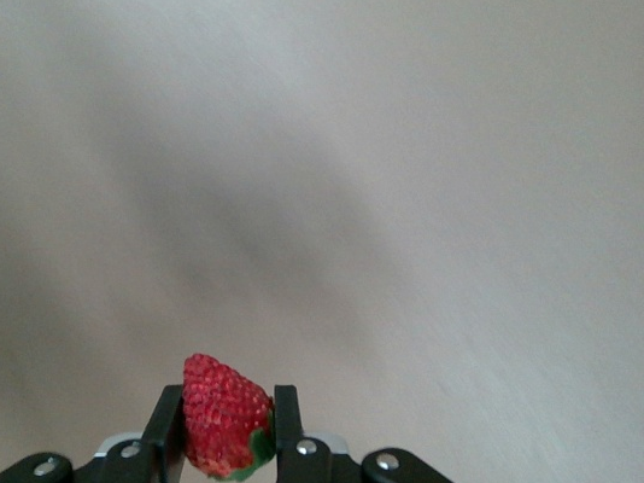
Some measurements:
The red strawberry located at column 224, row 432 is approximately 2.8 centimeters in width.
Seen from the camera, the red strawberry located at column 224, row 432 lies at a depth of 13.2 centimeters.
